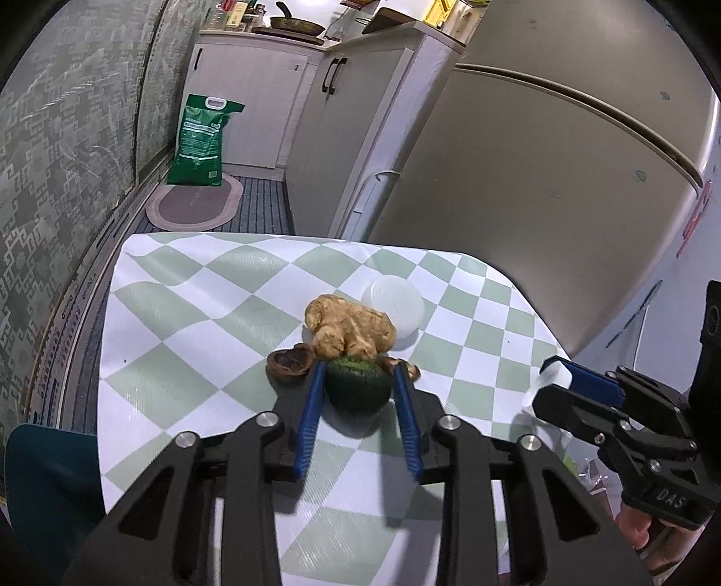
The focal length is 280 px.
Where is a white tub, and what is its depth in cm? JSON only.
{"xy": [394, 302], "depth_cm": 16.3}
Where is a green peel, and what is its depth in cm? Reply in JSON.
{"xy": [358, 383], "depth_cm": 10.4}
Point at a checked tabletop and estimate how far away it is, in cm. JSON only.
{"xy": [189, 316], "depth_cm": 10.6}
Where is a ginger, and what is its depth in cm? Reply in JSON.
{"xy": [349, 329], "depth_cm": 13.2}
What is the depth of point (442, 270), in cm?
22.0
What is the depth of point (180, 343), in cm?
9.5
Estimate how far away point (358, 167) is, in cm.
48.4
